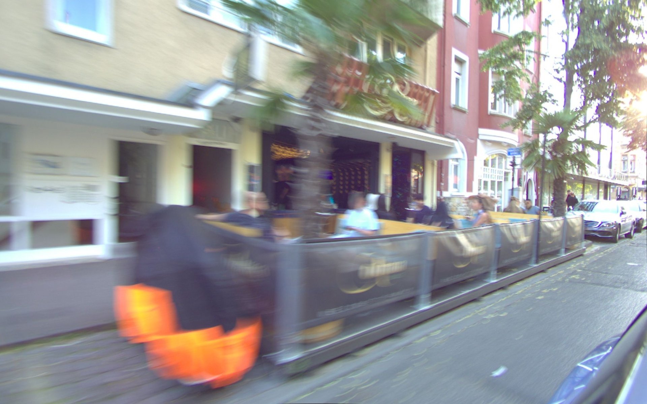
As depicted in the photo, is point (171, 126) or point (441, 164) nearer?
point (171, 126)

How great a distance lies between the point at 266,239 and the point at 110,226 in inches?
255

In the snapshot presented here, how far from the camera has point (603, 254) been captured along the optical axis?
897 centimetres

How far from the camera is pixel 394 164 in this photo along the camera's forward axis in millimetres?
13535

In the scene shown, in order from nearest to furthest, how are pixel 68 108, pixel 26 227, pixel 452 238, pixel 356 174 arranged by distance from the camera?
pixel 452 238, pixel 68 108, pixel 26 227, pixel 356 174

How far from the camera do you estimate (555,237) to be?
7.09 meters

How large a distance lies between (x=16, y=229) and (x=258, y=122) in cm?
601

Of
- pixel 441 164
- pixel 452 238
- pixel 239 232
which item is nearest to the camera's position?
pixel 239 232

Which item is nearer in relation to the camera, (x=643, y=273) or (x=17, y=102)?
(x=17, y=102)

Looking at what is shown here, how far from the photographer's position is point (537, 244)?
649cm

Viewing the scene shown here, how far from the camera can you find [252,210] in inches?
139

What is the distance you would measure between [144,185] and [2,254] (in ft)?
11.3

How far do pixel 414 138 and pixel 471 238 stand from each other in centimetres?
635

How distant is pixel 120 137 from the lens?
20.1 ft

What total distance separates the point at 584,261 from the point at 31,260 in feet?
36.3

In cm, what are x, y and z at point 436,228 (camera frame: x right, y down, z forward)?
(150, 37, 427)

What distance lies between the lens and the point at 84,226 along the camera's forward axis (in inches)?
428

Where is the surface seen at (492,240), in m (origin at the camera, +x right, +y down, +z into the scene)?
(2.64, 0.62, 5.08)

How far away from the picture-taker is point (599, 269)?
275 inches

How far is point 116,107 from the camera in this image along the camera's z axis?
4.98 metres

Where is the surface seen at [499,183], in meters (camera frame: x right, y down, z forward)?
(9.41, -0.74, 17.46)

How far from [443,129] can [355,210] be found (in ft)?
31.1

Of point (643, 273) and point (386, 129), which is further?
point (386, 129)
